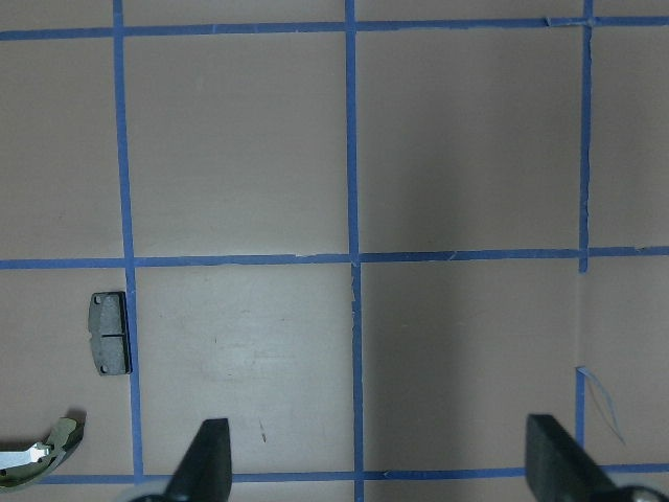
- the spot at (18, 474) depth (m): 0.496
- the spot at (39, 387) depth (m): 0.522
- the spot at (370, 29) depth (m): 0.498
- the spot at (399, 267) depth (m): 0.514
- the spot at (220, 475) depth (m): 0.133
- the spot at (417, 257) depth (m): 0.513
